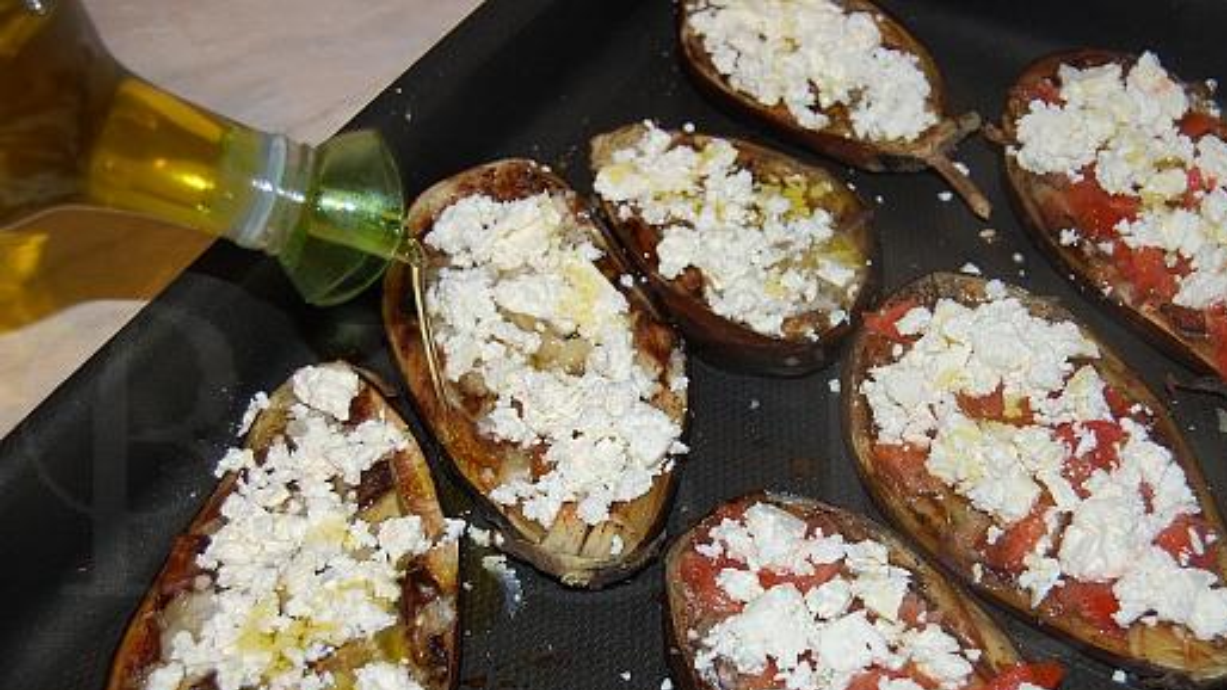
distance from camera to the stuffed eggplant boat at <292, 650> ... 23.3 inches
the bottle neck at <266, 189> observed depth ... 22.8 inches
